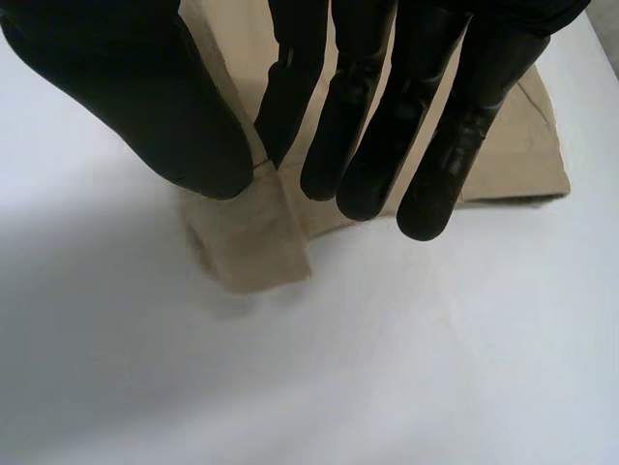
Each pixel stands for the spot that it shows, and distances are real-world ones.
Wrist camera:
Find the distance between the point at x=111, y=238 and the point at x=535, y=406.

29.3cm

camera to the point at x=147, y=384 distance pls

15.4cm

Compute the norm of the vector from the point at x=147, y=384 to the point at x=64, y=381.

3.0cm

